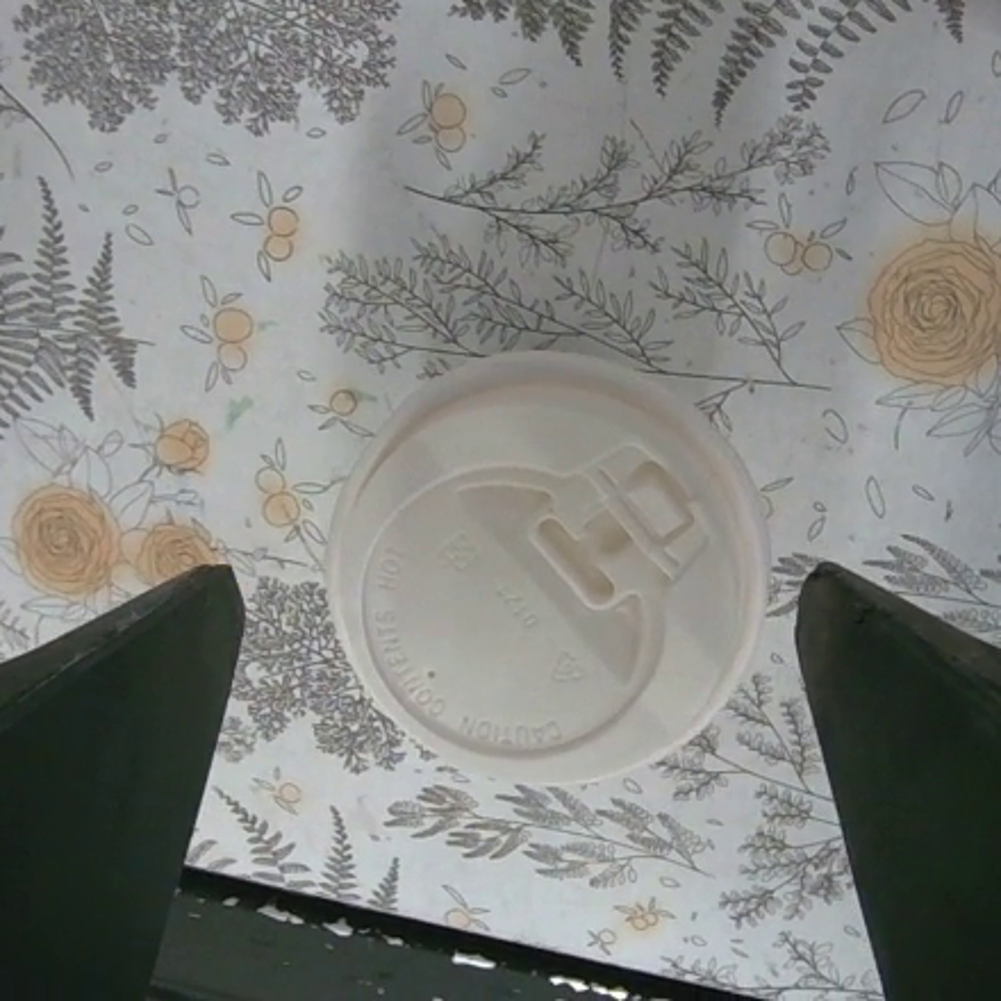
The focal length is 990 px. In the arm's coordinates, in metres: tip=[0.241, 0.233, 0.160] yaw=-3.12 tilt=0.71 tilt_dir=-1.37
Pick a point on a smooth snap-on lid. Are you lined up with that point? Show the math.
Smooth snap-on lid: at (547, 535)
Where the gripper would land if lowered straight down: (548, 524)
Gap right in the image: about -0.001 m
Gap up in the image: about -0.002 m
Image right, in the arm's axes = (cos(yaw), sin(yaw)) = (cos(-3.12), sin(-3.12)) = (-1.000, -0.022)
Image up, in the arm's axes = (-sin(yaw), cos(yaw)) = (0.022, -1.000)
Move = gap right * image right + gap up * image up = -0.001 * (-1.000, -0.022) + (-0.002) * (0.022, -1.000) = (0.001, 0.002) m
Goal = tip + move = (0.241, 0.233) + (0.001, 0.002) = (0.242, 0.235) m
Distance to move = sqrt(0.001^2 + 0.002^2) = 0.002 m
Lined up (within 0.02 m)? 0.002 < 0.02, so yes
